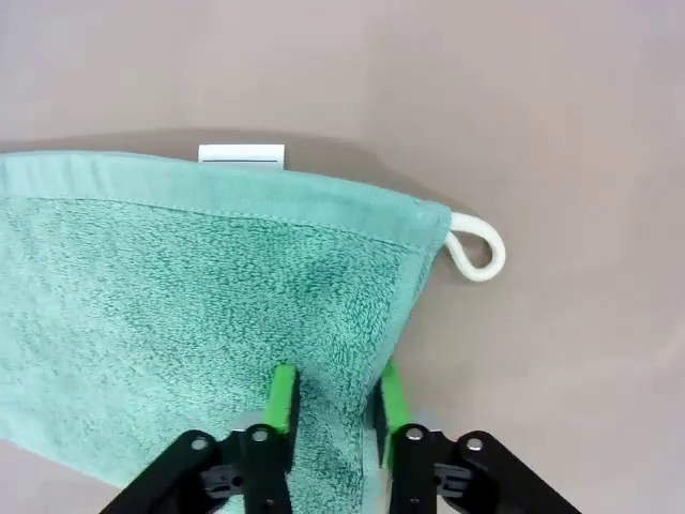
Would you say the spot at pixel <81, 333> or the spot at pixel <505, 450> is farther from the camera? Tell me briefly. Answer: It would be the spot at pixel <81, 333>.
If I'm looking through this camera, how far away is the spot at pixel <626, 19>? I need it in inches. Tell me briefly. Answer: 4.0 inches.
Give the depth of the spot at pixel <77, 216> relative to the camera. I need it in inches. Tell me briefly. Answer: It's about 5.0 inches away.
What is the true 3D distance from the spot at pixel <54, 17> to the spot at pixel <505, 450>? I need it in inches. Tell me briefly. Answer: Around 8.7 inches, point to point.
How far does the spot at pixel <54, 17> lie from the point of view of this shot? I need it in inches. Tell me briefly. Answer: Maybe 4.0 inches.
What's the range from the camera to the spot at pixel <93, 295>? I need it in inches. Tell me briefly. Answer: The depth is 5.4 inches.
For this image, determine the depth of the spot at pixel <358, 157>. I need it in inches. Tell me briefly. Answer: Maybe 4.9 inches.
